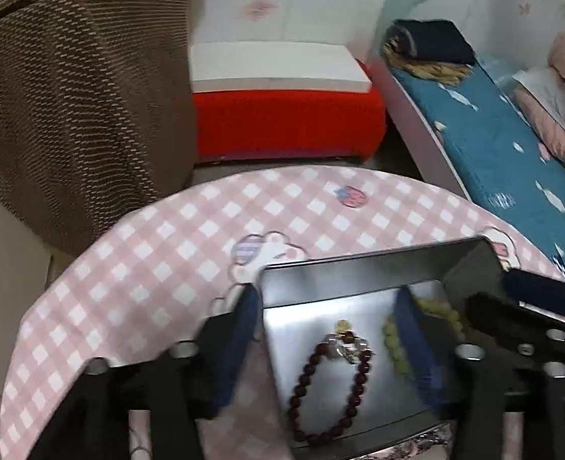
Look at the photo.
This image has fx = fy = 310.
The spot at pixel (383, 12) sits 95.2 cm from the camera.
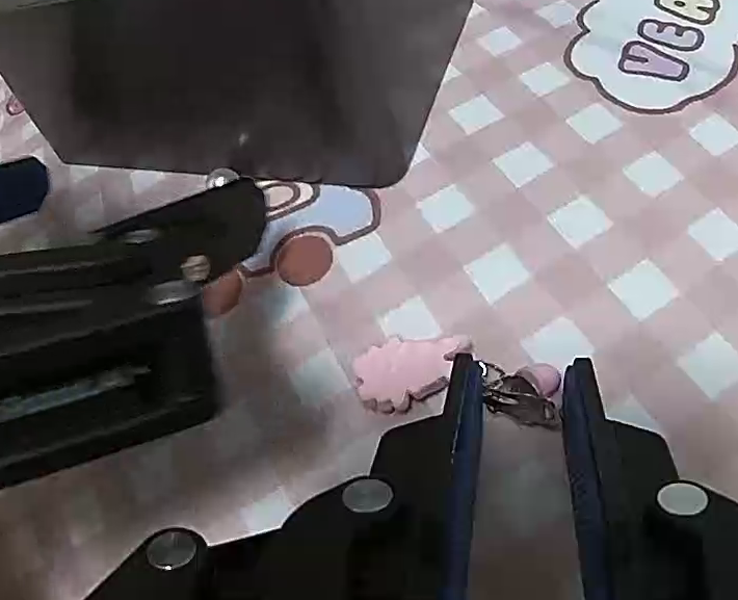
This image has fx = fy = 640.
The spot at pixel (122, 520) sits 14.1 cm from the camera.
